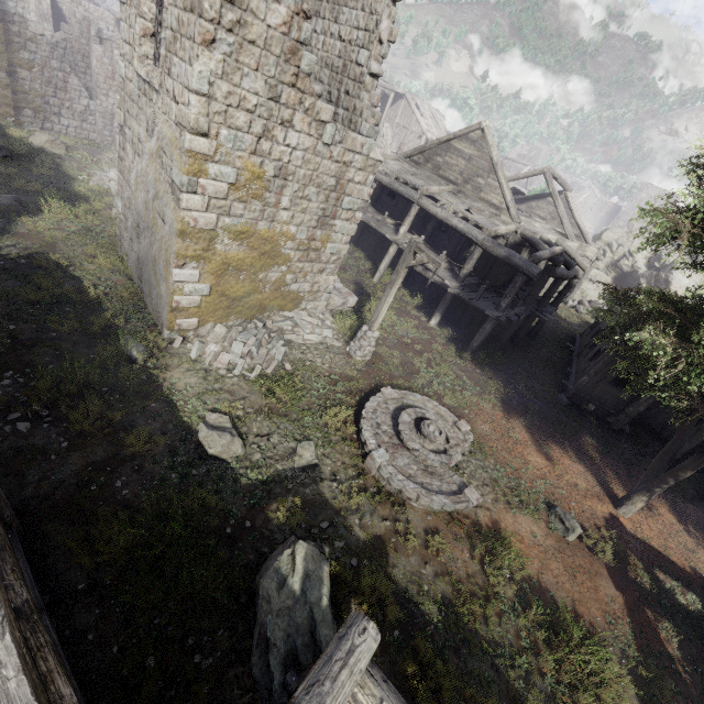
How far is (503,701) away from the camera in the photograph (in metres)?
6.36

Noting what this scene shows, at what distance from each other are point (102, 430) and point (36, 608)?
3.79 m

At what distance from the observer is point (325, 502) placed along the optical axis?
8188 millimetres

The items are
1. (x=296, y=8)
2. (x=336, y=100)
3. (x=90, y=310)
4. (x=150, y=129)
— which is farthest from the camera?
(x=336, y=100)

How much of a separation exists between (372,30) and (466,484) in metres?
13.8

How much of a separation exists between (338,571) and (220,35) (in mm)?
10963

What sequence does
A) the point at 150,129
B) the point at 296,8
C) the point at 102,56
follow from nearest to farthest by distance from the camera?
the point at 296,8 < the point at 150,129 < the point at 102,56

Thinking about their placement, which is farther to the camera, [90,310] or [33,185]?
[33,185]

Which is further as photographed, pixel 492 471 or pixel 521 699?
pixel 492 471

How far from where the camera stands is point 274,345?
12078mm

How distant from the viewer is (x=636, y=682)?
7156 mm

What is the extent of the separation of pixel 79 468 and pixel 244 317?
654cm

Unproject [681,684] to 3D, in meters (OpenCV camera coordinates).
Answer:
(7.14, 7.21, 7.63)

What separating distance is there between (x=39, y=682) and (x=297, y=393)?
813 cm

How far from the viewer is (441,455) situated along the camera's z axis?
9781 mm

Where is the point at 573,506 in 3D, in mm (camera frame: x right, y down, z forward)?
(6907, 4816, 10969)

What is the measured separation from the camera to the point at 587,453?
13.5 meters

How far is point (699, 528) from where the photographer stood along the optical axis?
39.9 ft

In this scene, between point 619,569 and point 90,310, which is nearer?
point 619,569

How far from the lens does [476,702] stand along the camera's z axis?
19.9ft

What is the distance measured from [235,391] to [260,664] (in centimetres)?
629

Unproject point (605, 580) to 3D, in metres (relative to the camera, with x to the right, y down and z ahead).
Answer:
(6.60, 5.94, 9.16)

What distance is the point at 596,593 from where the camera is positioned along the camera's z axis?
876 cm
